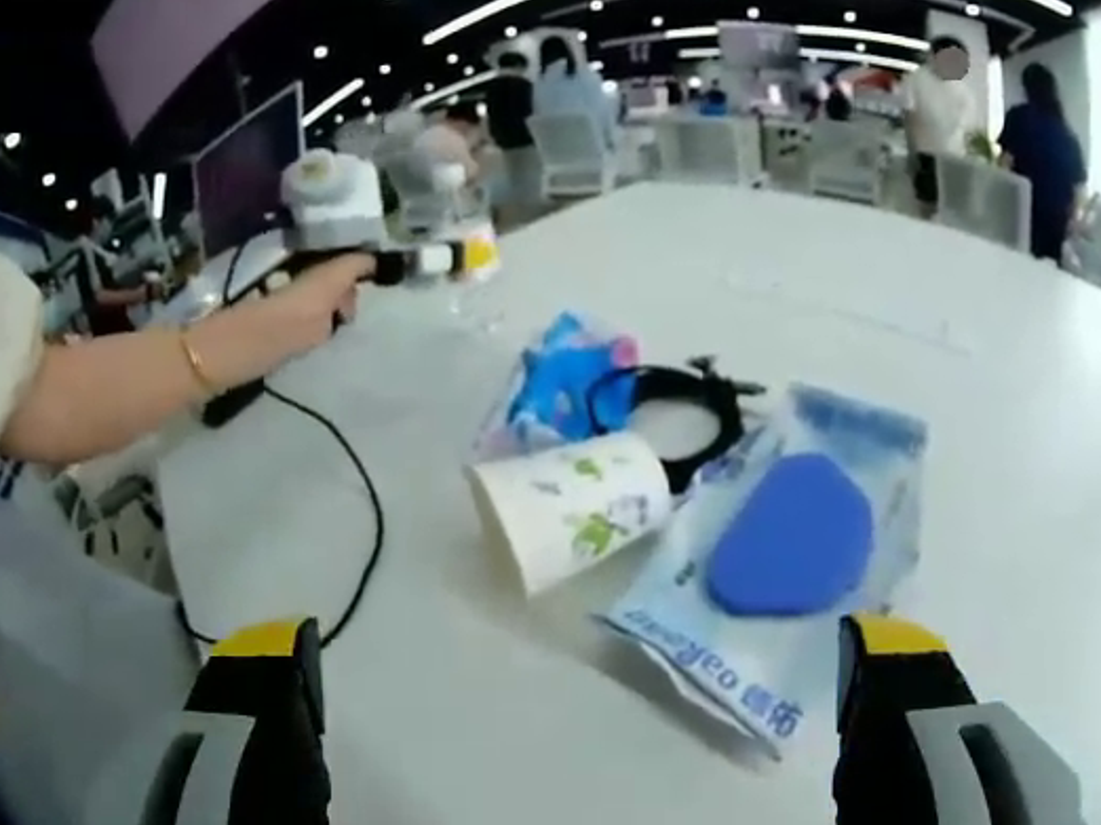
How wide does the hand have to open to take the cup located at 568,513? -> 5.6 cm
